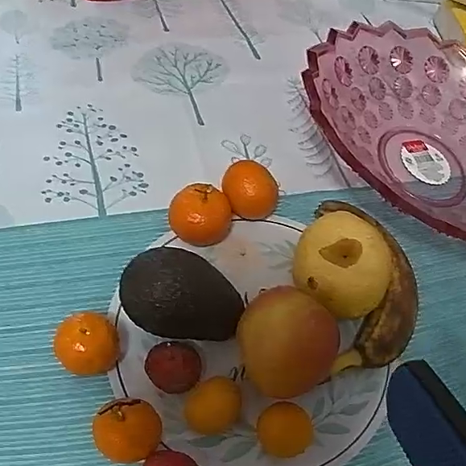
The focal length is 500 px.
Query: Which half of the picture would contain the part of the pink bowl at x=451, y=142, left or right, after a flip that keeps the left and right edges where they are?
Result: right
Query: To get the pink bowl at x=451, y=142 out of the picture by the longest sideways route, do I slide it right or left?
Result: left
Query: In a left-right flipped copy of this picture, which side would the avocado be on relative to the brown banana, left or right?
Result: right
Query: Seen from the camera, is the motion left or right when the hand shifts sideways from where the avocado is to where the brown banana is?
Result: right
